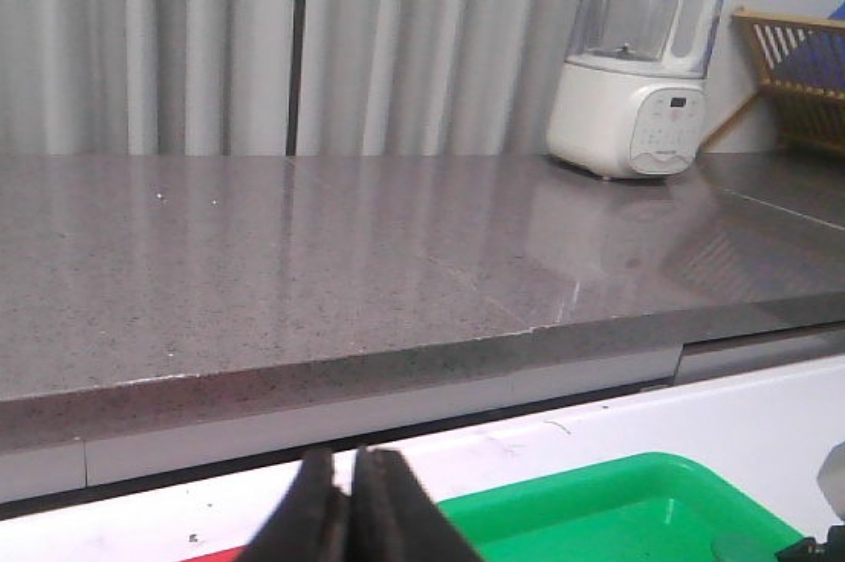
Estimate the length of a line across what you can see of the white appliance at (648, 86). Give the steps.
True size ≈ 24.2 cm
Opposite edges: (560, 74), (704, 95)
Size in the image = √((704 - 560)² + (95 - 74)²) = 146 px
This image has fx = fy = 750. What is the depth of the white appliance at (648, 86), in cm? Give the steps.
Distance from the camera = focal length × true size / size in the image = 750 × 24.2 / 146 = 124.3 cm
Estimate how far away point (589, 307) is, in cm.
70.3
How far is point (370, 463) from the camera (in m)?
0.12
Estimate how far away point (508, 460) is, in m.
0.63
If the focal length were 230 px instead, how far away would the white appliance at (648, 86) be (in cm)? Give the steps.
Distance from the camera = focal length × true size / size in the image = 230 × 24.2 / 146 = 38.1 cm
